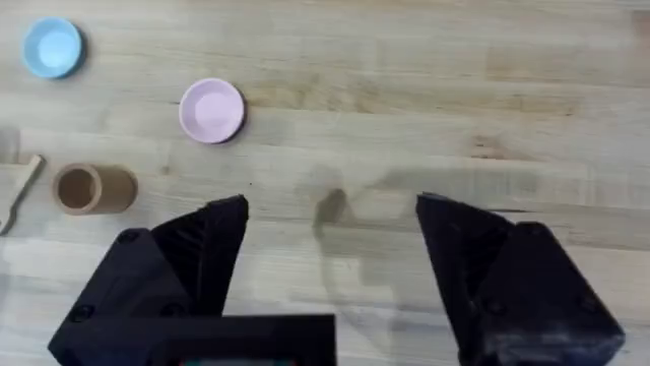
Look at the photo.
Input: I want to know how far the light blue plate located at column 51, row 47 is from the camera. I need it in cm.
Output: 47.7 cm
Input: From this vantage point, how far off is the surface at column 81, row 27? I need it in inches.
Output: 18.9 in
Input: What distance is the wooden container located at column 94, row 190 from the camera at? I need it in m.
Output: 0.443 m
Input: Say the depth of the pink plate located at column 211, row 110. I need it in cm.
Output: 45.4 cm
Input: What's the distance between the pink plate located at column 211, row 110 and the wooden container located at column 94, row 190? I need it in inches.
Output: 6.6 in
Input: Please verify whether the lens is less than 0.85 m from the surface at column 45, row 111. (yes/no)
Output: yes
